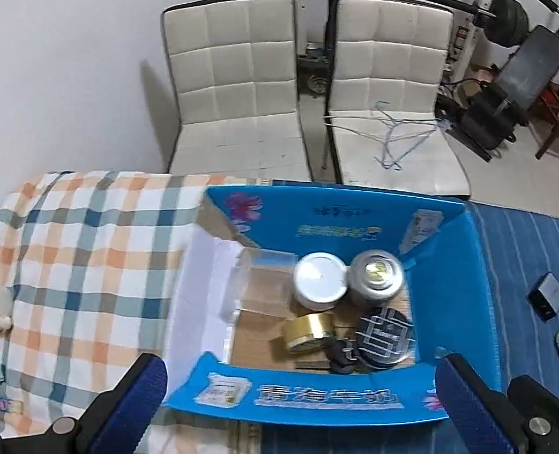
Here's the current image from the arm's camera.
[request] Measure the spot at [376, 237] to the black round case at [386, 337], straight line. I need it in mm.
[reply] It comes to 132 millimetres.
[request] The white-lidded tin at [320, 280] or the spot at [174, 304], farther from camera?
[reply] That's the white-lidded tin at [320, 280].
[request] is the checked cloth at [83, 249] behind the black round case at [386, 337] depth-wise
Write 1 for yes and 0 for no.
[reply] 1
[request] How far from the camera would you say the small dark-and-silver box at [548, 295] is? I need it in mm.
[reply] It's about 391 millimetres away.
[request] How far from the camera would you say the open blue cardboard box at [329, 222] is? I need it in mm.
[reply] That's 415 millimetres.
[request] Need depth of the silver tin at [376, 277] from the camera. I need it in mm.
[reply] Around 385 millimetres.
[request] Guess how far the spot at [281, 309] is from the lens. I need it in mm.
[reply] The camera is 428 millimetres from the spot at [281, 309].
